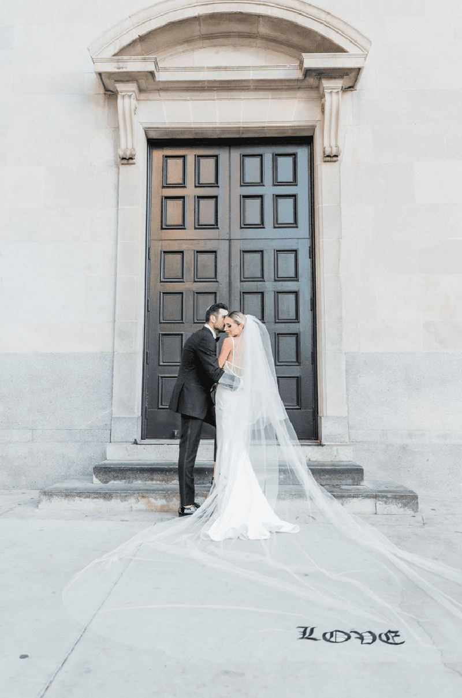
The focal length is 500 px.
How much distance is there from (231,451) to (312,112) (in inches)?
208

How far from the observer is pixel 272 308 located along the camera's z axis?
763cm

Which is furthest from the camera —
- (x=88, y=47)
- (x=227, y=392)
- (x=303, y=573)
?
(x=88, y=47)

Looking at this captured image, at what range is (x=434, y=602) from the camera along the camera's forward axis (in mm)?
3234

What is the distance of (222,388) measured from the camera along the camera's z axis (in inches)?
215

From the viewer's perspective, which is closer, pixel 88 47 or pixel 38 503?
pixel 38 503

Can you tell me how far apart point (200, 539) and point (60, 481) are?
3.10 meters

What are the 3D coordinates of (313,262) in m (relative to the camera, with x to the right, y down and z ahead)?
(1.26, -1.33, 7.66)

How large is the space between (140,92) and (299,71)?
7.88ft

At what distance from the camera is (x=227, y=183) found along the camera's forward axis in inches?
308

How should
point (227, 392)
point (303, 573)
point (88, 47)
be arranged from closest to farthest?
point (303, 573)
point (227, 392)
point (88, 47)

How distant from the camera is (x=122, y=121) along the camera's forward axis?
7340 millimetres

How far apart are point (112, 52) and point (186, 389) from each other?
502 centimetres

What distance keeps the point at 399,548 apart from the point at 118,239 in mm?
5499

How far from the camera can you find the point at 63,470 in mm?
7148

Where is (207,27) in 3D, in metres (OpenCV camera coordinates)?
(-0.35, -4.73, 7.33)

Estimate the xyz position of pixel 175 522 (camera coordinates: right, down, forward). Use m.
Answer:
(-0.56, 1.75, 5.05)

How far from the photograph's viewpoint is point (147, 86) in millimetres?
7469

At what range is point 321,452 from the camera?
6824 millimetres

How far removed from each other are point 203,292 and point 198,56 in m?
3.58

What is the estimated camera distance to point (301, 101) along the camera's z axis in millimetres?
7496

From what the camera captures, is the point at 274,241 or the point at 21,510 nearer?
the point at 21,510

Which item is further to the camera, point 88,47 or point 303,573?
point 88,47
